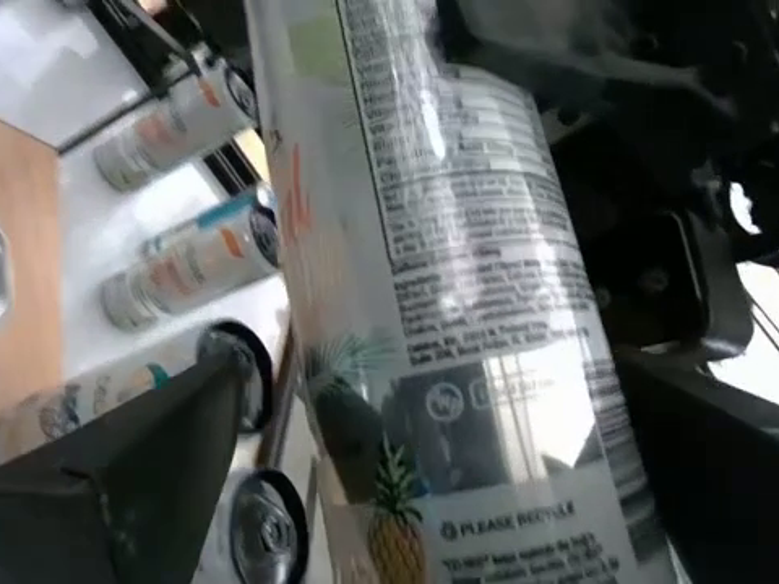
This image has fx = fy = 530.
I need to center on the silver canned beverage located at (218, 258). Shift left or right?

That's left.

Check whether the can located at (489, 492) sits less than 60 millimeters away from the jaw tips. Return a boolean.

True

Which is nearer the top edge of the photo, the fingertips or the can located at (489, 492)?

The fingertips are nearer the top of the photo than the can located at (489, 492).

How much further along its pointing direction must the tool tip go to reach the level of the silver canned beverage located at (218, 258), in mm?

Around 279 millimeters to go.

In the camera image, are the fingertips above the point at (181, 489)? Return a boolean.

True.

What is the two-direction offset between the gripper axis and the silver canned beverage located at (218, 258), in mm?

The gripper should go 122 millimeters left and 62 millimeters down.

